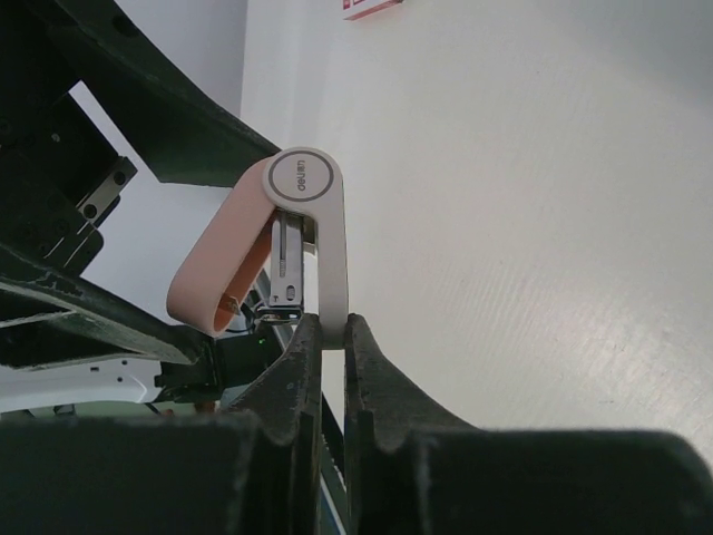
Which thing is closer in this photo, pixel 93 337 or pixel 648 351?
pixel 93 337

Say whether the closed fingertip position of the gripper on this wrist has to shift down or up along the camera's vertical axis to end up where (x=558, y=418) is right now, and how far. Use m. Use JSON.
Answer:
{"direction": "down", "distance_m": 0.051}

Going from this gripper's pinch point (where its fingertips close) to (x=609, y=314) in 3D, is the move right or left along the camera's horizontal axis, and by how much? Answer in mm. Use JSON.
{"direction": "right", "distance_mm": 107}

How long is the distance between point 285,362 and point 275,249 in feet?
0.177

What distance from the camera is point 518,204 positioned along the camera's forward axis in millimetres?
228

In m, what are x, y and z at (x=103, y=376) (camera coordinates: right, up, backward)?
(-0.256, -0.110, -0.473)

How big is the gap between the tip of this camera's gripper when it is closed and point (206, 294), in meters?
0.040

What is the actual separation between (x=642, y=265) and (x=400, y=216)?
0.165m

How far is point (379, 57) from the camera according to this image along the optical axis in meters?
0.324

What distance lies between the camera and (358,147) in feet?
1.189

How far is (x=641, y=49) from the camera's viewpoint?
0.170 meters

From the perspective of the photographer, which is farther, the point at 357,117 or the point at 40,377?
the point at 40,377

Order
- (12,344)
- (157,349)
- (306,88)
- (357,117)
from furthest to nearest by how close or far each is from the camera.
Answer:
1. (306,88)
2. (357,117)
3. (12,344)
4. (157,349)

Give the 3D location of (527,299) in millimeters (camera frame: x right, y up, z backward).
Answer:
(80, -15, -227)

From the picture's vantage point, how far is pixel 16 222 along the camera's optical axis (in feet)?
0.531

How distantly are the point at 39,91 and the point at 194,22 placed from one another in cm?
53.9

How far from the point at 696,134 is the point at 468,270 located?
125 mm

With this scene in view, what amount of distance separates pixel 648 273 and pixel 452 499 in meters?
0.176

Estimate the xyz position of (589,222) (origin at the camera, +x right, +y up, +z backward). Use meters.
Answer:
(0.094, 0.018, -0.195)

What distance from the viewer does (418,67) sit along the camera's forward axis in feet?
0.939

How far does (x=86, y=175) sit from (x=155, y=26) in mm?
516

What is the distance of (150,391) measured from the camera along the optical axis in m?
0.497

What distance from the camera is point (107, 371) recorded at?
0.477 metres

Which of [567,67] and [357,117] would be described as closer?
[567,67]

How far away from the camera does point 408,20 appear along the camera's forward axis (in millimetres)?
291

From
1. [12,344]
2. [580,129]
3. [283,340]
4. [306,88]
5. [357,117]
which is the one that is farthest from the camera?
[283,340]

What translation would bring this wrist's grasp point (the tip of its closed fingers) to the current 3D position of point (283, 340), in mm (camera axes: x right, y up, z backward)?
(-84, -73, -440)
